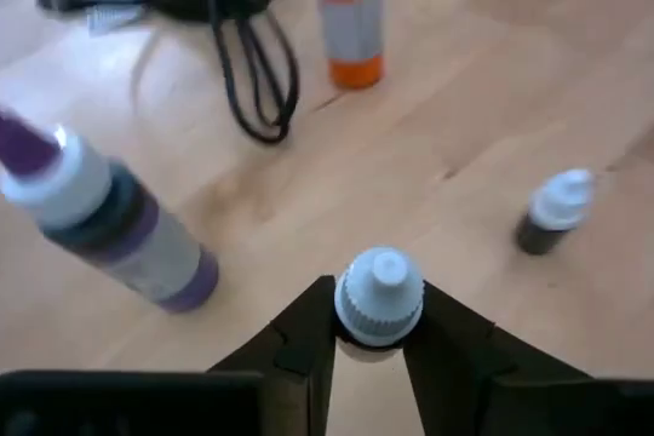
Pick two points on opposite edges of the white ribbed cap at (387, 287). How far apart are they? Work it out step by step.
Actual size ≈ 2.0 cm
Opposite edges: (350, 335), (410, 260)
Size in pixels = √((410 - 350)² + (335 - 260)²) = 96 px
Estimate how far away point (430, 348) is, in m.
0.075
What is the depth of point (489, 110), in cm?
22.2
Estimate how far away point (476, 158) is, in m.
0.208
